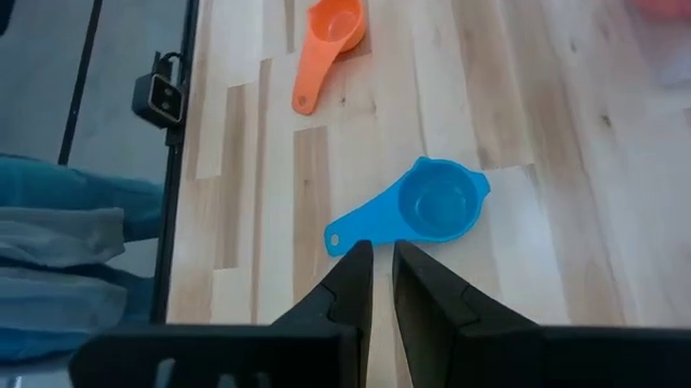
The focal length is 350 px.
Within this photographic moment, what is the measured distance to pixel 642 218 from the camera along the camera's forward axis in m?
0.259

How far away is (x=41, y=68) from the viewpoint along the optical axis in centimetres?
203.7

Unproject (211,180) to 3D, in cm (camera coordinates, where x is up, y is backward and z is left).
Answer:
(1.8, -38.5, 15.5)

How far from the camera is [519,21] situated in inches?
13.06

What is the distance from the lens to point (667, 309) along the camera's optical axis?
240 millimetres

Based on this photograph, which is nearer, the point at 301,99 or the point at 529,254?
the point at 529,254

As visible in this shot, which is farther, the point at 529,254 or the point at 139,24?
the point at 139,24

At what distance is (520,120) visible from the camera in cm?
30.6

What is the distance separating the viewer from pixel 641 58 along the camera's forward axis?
0.290 m

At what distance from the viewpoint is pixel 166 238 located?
38.1cm

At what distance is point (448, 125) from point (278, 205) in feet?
0.600

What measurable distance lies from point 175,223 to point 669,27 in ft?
1.644

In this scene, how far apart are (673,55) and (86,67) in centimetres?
244.7

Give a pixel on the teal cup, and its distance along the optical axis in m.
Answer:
(438, 203), 0.300 m

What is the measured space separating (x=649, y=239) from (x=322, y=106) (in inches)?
11.98

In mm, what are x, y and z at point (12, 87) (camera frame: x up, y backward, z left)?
(651, -2066, 2026)

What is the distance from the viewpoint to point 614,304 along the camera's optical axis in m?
0.250

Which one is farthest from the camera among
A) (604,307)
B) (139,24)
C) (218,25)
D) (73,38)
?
(73,38)
